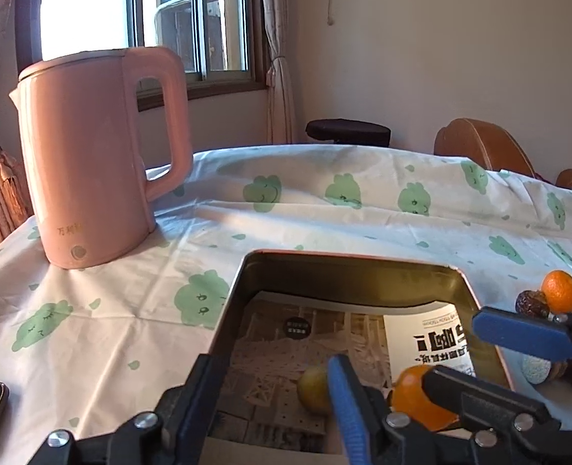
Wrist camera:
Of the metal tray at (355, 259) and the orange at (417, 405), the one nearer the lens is the orange.
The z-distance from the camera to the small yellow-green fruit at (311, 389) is 14cm.
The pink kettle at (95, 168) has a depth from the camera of 24cm.
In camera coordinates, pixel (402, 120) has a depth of 223cm.
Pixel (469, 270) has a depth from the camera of 26cm.
